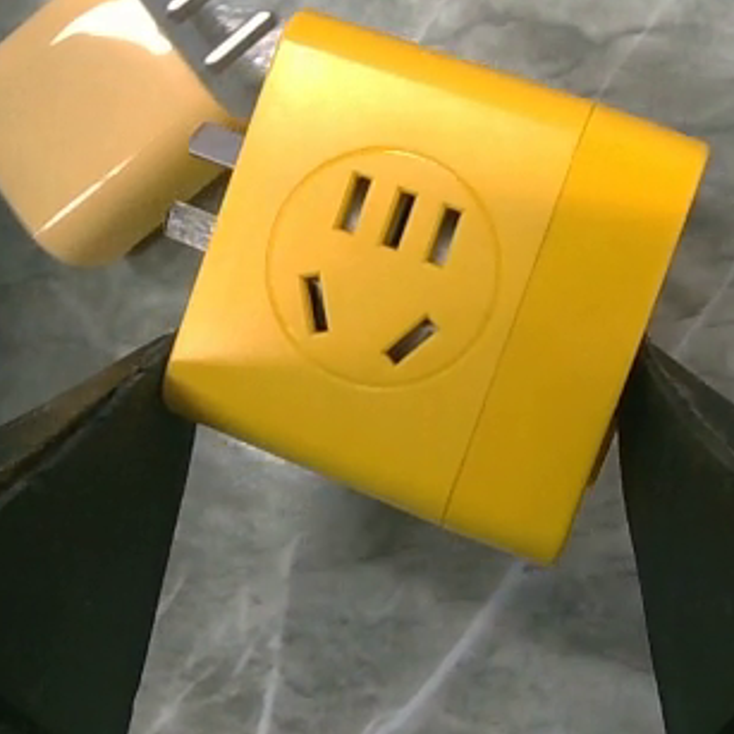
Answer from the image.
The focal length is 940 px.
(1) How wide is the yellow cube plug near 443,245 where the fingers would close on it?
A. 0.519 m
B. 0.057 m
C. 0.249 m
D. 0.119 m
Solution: B. 0.057 m
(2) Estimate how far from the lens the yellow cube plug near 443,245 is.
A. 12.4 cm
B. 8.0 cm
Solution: A. 12.4 cm
